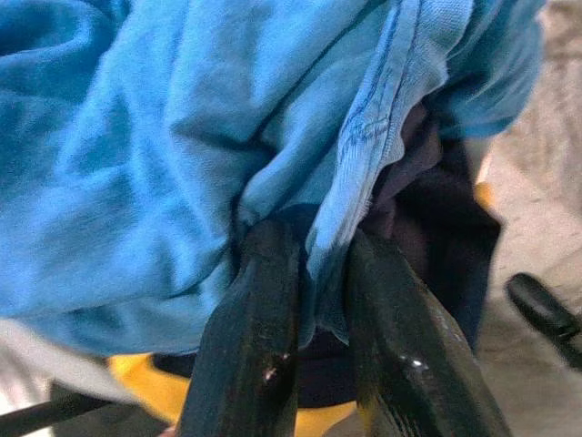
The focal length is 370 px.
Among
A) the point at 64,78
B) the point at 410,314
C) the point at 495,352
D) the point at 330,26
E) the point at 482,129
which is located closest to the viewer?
the point at 410,314

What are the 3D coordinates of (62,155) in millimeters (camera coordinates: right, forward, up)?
(-64, 99, 18)

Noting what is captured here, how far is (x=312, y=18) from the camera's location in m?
0.084

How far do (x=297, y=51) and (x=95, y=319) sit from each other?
0.092 m

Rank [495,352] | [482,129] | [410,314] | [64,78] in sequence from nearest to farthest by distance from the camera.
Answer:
[410,314]
[64,78]
[482,129]
[495,352]

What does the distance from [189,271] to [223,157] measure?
0.031 meters

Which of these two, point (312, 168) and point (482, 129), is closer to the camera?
point (312, 168)

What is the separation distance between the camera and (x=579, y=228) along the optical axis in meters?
0.719

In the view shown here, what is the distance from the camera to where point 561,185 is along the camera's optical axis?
0.743 meters

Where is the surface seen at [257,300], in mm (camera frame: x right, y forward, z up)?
(-7, 66, -15)

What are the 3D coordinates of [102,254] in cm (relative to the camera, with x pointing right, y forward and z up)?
(-4.9, 9.3, -0.9)

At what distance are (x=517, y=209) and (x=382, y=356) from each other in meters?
0.817

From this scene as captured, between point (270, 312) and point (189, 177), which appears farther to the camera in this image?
point (189, 177)

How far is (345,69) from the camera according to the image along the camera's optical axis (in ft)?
0.283

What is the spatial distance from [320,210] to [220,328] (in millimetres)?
35

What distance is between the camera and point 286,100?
0.092 m

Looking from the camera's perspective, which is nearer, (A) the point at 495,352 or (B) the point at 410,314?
(B) the point at 410,314

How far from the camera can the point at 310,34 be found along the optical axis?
0.278 feet

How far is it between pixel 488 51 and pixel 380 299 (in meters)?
0.109

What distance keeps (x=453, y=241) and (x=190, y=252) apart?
11.1cm

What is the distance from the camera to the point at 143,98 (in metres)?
0.095

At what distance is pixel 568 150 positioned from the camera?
75.8cm

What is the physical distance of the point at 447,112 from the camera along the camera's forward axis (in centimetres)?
15.8
